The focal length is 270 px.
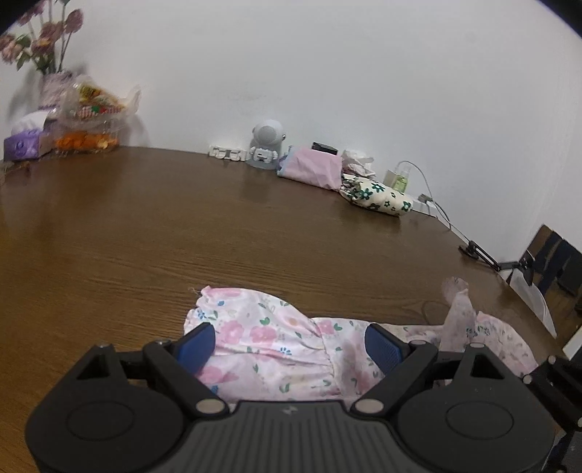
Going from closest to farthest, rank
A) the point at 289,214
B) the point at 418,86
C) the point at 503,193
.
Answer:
the point at 289,214
the point at 418,86
the point at 503,193

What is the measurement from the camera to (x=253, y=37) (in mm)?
528

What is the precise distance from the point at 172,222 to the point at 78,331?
0.644 ft

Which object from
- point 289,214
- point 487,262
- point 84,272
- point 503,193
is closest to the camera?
point 84,272

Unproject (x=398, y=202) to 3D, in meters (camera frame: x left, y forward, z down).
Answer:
(-0.240, 0.567, -0.136)

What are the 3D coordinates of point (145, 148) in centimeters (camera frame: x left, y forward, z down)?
(39.4, 61.6, -31.1)

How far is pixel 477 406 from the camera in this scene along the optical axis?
0.052 meters

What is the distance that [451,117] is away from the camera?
671 mm

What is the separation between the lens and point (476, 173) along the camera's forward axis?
0.776m

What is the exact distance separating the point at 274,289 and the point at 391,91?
0.707 meters

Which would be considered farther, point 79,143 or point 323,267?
point 79,143

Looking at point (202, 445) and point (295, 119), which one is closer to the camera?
point (202, 445)

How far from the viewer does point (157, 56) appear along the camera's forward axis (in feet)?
1.691

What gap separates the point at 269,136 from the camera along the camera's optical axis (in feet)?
2.064

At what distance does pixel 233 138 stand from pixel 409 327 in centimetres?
65.4

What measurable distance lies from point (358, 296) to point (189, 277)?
17.5cm

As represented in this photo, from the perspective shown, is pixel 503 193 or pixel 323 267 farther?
pixel 503 193

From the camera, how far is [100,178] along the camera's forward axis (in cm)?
39.0

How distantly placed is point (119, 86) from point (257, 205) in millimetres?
609

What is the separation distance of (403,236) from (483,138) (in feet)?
2.078

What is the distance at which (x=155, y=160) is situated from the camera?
539mm

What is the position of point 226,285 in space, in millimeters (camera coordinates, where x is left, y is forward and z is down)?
(59, 246, 20)

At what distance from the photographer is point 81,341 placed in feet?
0.483
